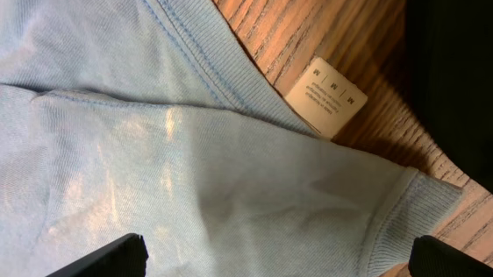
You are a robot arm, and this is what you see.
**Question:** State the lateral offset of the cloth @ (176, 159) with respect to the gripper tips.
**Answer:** 47 millimeters to the left

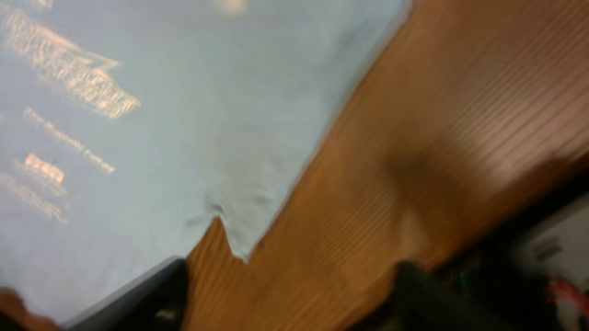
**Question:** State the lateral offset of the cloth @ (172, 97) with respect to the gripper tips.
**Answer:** 94 millimeters to the left

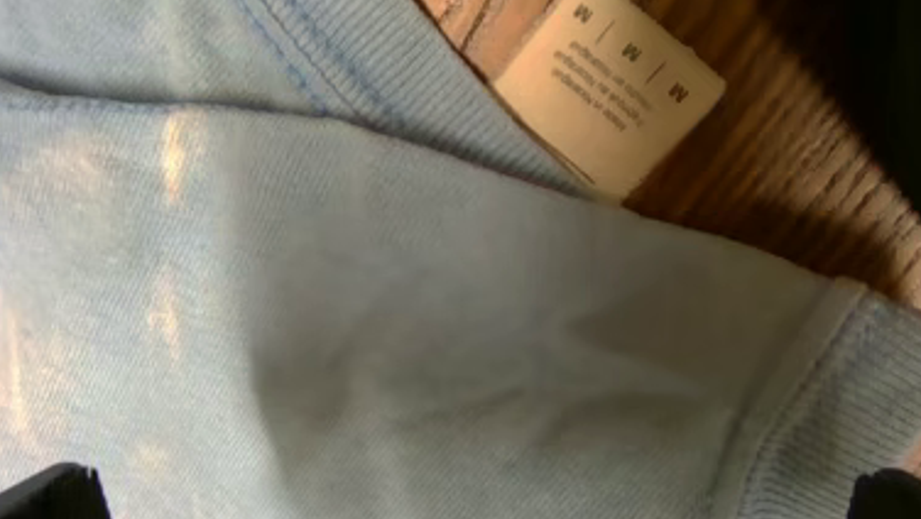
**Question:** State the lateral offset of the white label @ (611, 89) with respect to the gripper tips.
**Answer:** 19 millimeters to the right

